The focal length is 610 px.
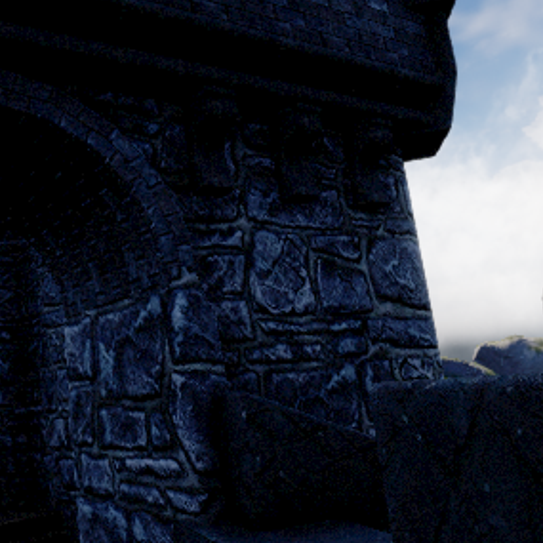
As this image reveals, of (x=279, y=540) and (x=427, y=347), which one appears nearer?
(x=279, y=540)

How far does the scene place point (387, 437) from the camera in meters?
2.81

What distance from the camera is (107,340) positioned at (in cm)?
552

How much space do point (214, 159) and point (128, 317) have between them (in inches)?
61.6

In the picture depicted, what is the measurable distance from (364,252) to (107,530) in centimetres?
370

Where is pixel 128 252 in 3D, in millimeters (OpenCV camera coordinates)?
(-1250, -168, 5137)

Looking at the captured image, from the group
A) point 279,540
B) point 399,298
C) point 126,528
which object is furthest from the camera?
point 399,298

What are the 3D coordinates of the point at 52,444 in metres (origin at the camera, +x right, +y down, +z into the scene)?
(-4.03, 3.19, 10.62)

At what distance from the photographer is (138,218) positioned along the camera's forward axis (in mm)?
4835

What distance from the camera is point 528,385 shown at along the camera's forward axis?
2.17 meters

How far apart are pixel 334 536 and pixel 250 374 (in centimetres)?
159

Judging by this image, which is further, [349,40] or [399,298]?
[399,298]

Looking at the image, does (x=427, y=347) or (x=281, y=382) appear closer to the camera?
(x=281, y=382)

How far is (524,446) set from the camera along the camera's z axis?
2.19 meters

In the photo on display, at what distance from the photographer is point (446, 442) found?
250 centimetres

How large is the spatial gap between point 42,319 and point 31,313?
0.64m

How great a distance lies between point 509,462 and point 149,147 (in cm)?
369

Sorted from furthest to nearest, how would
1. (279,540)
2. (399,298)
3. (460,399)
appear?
1. (399,298)
2. (279,540)
3. (460,399)

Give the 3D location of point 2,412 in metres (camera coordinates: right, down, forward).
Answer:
(-5.25, 2.77, 11.12)

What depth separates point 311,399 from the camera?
559cm

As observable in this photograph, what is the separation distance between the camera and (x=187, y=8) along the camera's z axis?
4.95m

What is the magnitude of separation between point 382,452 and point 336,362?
305 centimetres

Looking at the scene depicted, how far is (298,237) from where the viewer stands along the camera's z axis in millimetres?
5922
